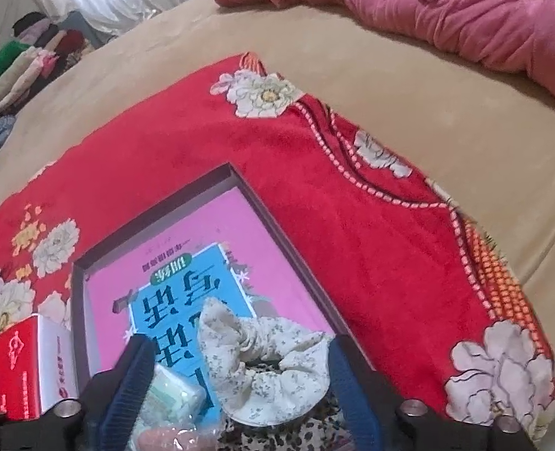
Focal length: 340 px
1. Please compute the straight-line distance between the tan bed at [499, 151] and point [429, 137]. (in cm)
8.2 cm
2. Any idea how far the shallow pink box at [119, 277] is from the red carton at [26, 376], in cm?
16.1 cm
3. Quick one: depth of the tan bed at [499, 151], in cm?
30.3 cm
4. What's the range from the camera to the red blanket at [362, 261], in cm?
26.6 cm
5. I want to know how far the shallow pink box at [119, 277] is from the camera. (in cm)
34.6 cm
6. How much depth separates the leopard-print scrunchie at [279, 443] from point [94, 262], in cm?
18.0 cm
